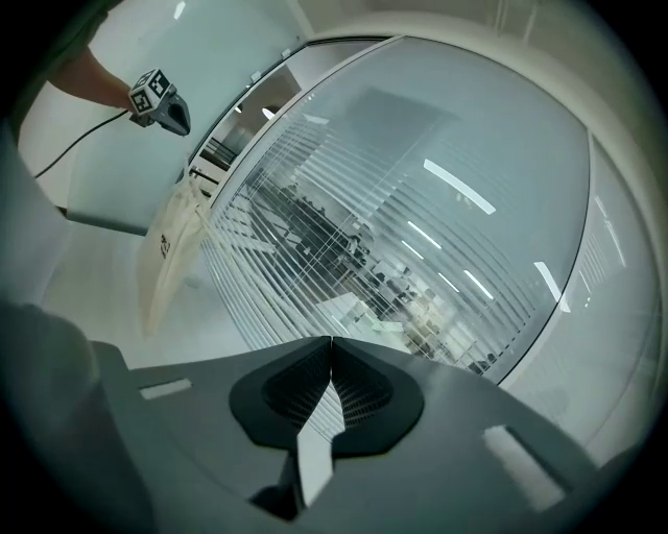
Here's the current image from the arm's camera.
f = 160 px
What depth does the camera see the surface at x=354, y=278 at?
366 millimetres
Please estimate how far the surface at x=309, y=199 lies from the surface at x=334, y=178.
93 millimetres
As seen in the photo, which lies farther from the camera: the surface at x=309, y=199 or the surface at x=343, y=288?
the surface at x=309, y=199
